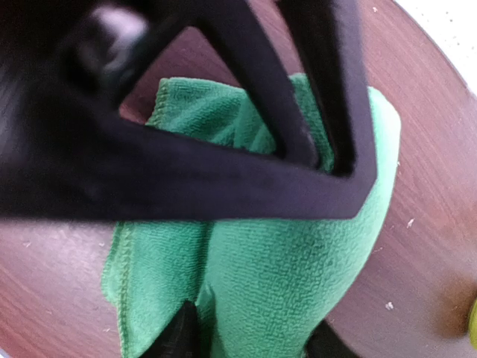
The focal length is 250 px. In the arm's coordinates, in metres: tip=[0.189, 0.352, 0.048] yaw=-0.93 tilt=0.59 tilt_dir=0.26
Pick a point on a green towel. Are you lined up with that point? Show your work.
Green towel: at (262, 280)
Spot straight below the gripper: (246, 312)
Gap right in the image ≈ -0.003 m
Gap up in the image ≈ 0.022 m
Image right, in the arm's axes = (cos(yaw), sin(yaw)) = (cos(-0.93), sin(-0.93)) = (0.598, -0.802)
Image up, in the arm's axes = (-sin(yaw), cos(yaw)) = (0.802, 0.598)
Move = gap right × image right + gap up × image up = -0.003 × (0.598, -0.802) + 0.022 × (0.802, 0.598) = (0.016, 0.016) m
Target = tip + move = (0.189, 0.352) + (0.016, 0.016) = (0.205, 0.368) m
Distance to move = √(0.016² + 0.016²) = 0.023 m
Lined up (within 0.02 m)? 0.023 ≥ 0.02, so no
